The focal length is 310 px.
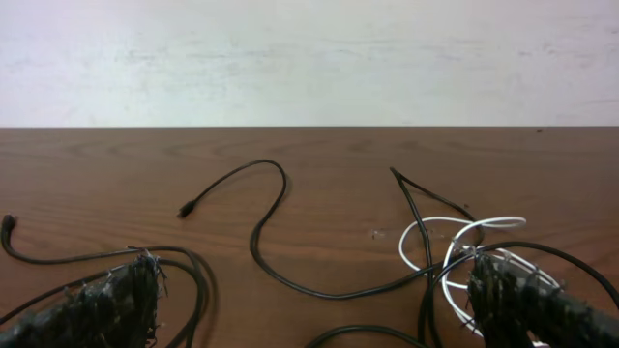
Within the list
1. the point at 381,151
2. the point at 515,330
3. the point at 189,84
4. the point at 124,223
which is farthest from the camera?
the point at 189,84

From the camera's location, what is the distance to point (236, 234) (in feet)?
1.185

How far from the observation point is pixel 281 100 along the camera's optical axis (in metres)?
0.588

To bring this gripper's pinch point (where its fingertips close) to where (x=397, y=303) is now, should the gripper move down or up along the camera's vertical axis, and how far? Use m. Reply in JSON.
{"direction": "down", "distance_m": 0.079}

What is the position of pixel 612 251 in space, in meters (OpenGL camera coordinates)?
(0.305, -0.079, -0.310)

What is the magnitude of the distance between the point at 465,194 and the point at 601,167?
219 millimetres

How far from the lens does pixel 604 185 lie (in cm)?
40.6

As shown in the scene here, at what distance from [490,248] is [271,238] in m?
0.230

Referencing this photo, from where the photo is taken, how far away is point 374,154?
1.664 feet

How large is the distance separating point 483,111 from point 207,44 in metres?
0.505

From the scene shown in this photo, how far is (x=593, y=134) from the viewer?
530 millimetres

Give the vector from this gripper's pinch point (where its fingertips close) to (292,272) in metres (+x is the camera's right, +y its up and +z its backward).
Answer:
(-0.014, -0.063, -0.215)

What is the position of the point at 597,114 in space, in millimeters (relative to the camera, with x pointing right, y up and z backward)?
(505, 101, -540)

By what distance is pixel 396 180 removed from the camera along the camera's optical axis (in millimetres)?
441

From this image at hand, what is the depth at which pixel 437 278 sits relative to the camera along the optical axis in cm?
28.4

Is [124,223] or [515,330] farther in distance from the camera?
[124,223]

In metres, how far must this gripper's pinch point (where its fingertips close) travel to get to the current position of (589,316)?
0.065

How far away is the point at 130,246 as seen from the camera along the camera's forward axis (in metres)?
0.351

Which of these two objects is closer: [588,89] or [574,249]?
[574,249]

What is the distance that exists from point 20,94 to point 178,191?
0.501 m

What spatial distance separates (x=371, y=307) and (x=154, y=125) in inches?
22.43

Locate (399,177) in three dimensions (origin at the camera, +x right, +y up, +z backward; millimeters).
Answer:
(131, -7, -441)

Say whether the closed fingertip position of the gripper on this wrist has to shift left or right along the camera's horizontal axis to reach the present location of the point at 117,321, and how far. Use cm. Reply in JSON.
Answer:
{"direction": "left", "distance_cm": 4.8}

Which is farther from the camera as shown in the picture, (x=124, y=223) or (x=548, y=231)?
(x=124, y=223)

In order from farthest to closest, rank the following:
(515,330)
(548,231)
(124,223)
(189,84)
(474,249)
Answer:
1. (189,84)
2. (124,223)
3. (548,231)
4. (474,249)
5. (515,330)

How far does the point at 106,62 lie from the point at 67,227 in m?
0.355

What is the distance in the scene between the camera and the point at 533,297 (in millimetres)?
67
